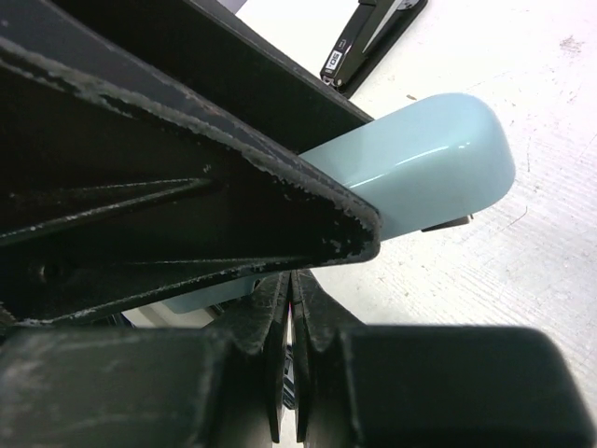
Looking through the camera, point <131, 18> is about 9 cm away.
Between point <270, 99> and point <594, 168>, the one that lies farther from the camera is point <594, 168>.
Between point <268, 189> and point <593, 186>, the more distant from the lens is point <593, 186>.
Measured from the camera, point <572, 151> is 26 cm away.
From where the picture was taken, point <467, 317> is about 25 cm away.
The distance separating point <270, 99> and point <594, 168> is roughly 27 cm.
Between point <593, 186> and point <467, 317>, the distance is 12 cm.
